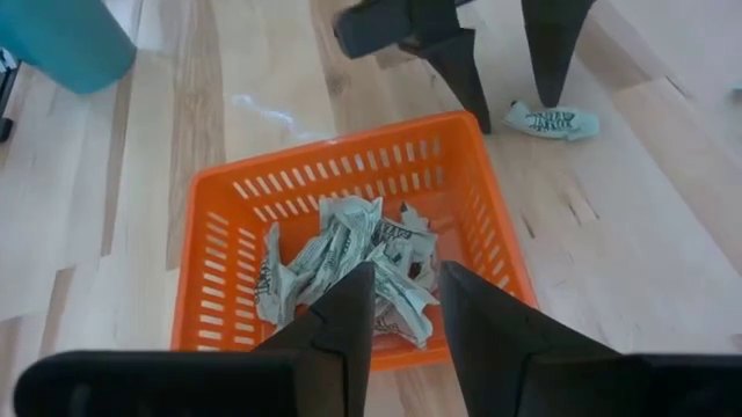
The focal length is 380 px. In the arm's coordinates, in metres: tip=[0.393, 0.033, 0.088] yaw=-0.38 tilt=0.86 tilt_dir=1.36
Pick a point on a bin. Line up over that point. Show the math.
Bin: at (220, 302)
Where the gripper would land: (426, 327)
Offset right in the picture ≈ -0.102 m
Offset up in the picture ≈ 0.014 m
Picture right, in the arm's axes = (cos(yaw), sin(yaw)) = (cos(-0.38), sin(-0.38)) = (0.929, -0.371)
Picture up, in the arm's axes = (-sin(yaw), cos(yaw)) = (0.371, 0.929)
Move = offset right × picture right + offset up × picture up = -0.102 × (0.929, -0.371) + 0.014 × (0.371, 0.929) = (-0.090, 0.051) m
Target = tip + move = (0.393, 0.033) + (-0.090, 0.051) = (0.303, 0.084) m
Length of the move = √((-0.090)² + 0.051²) = 0.103 m
Already lined up (within 0.02 m)? 0.103 ≥ 0.02, so no
